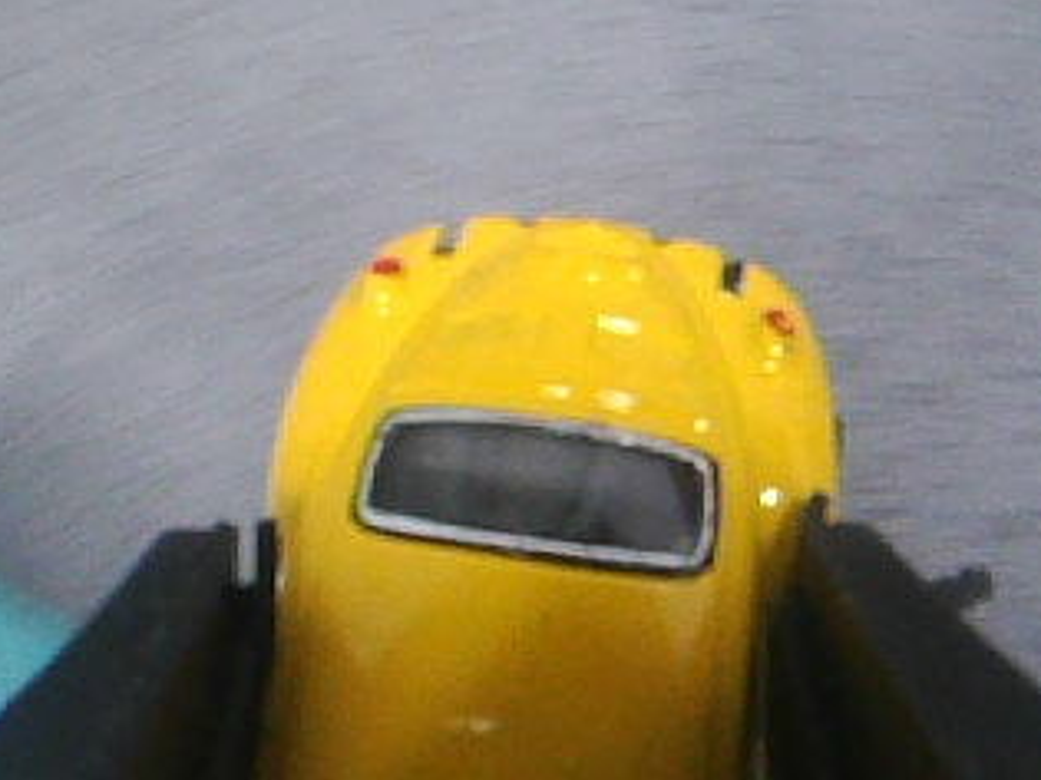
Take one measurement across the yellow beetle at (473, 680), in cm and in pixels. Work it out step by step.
True size ≈ 3.4 cm
Edge pixels: (272, 659), (759, 711)
Size in the image = √((759 − 272)² + (711 − 659)²) = 490 px
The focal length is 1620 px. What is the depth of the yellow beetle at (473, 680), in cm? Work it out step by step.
Depth = focal length × true size ÷ size in the image = 1620 × 3.4 ÷ 490 = 11.2 cm
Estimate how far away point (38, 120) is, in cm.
39.5
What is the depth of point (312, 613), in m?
0.112
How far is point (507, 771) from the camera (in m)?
0.108
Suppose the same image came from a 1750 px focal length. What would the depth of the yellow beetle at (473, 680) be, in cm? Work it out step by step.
Depth = focal length × true size ÷ size in the image = 1750 × 3.4 ÷ 490 = 12.1 cm
